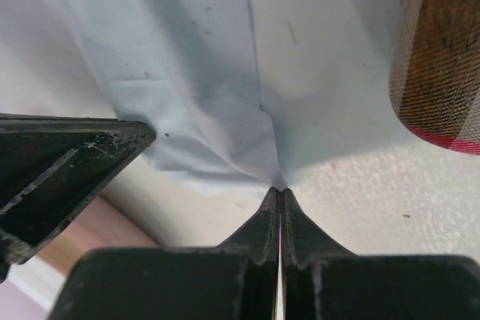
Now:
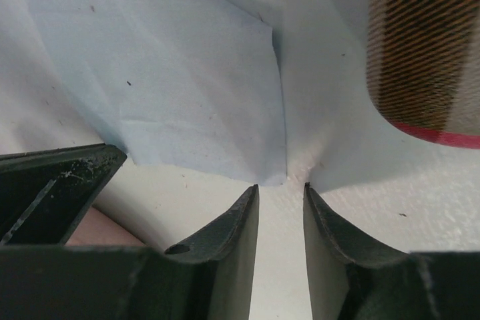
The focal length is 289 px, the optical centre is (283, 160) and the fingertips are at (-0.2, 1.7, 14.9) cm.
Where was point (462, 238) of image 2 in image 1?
[461, 241]
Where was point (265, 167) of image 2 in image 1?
[279, 165]
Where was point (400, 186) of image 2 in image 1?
[407, 188]
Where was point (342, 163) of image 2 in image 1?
[354, 164]
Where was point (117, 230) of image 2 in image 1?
[122, 220]
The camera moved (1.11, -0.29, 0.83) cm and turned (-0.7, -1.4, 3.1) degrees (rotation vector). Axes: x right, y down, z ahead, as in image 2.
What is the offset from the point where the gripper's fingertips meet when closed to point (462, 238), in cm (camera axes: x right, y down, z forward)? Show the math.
Match in image 1: (461, 241)
Lens distortion: small
Without the rotation = (461, 241) rotated by (0.7, 1.4, -3.1) degrees = (474, 228)
Shift in x = 474 - 462 = 12 px
Pixels from centre = 474 - 283 = 191 px
Depth = (focal length × move right - pixels from centre × move ahead) / shift = (289 × 1.11 - 191 × 0.83) / 12 = (320.79 - 158.53) / 12 = 162.26 / 12 = 13.5 cm
Right of the camera = (x - centre x) × depth / focal length = (462 - 283) × 13.5 / 289 = 8.4 cm
Down from the camera = (y - centre y) × depth / focal length = (238 - 160) × 13.5 / 289 = 3.6 cm
From the fingertips = (right, down, depth) - fingertips = (8.4, 3.6, 13.5) - (-0.2, 1.7, 14.9) = (8.6, 1.9, -1.4) cm
Between the fingers? no
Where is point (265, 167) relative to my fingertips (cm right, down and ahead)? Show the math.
Match in image 1: (279, 165)
Lens distortion: small
Without the rotation = (279, 165) rotated by (0.7, 1.4, -3.1) degrees = (286, 161)
Shift in x = 286 - 265 = 21 px
Pixels from centre = 286 - 283 = 3 px
Depth = (focal length × move right - pixels from centre × move ahead) / shift = (289 × 1.11 - 3 × 0.83) / 21 = (320.79 - 2.49) / 21 = 318.3 / 21 = 15.2 cm
Right of the camera = (x - centre x) × depth / focal length = (265 - 283) × 15.2 / 289 = -0.9 cm
Down from the camera = (y - centre y) × depth / focal length = (167 - 160) × 15.2 / 289 = 0.4 cm
From the fingertips = (right, down, depth) - fingertips = (-0.9, 0.4, 15.2) - (-0.2, 1.7, 14.9) = (-0.7, -1.3, 0.3) cm
Between the fingers? maybe
